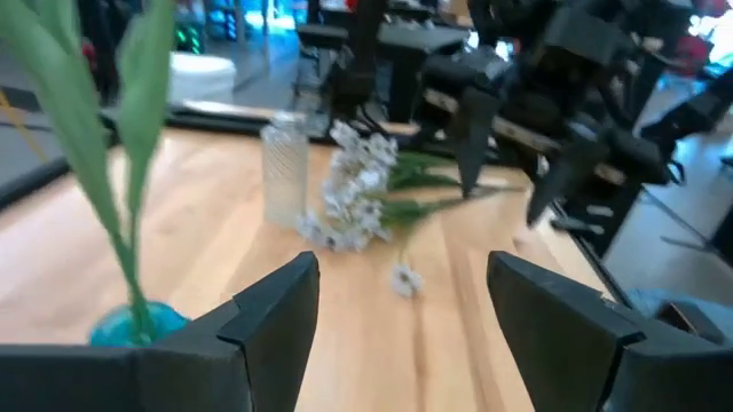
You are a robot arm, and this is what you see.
Input: From where this photo was taken, how far away is the spot at pixel (301, 171), in centimeters? Answer in a sentence.
Output: The depth is 45 centimetres.
Input: From where this photo was taken, how far away is the spot at pixel (158, 56), in centimeters? Answer in a sentence.
Output: The depth is 17 centimetres.
Input: From where this photo was taken, how far away is the spot at pixel (529, 279), in centimeters? Answer in a sentence.
Output: The depth is 8 centimetres.
Input: From where this photo was taken, how far away is the spot at pixel (18, 118), in centimeters? Answer in a sentence.
Output: The depth is 267 centimetres.
Input: From where this photo was taken, how far away is the spot at pixel (568, 370), in centimeters? Answer in a sentence.
Output: The depth is 7 centimetres.
Input: From where this photo was taken, how far away is the spot at pixel (403, 242), in centimeters? Answer in a sentence.
Output: The depth is 47 centimetres.
Input: camera to the spot at pixel (109, 304) distance pls
I need it in centimeters. Answer in a sentence.
Output: The spot at pixel (109, 304) sits about 34 centimetres away.
